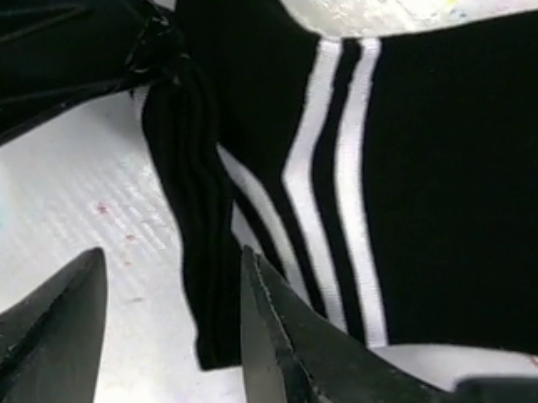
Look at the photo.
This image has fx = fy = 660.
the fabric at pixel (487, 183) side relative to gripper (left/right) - Right.
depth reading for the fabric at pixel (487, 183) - 148 millimeters.
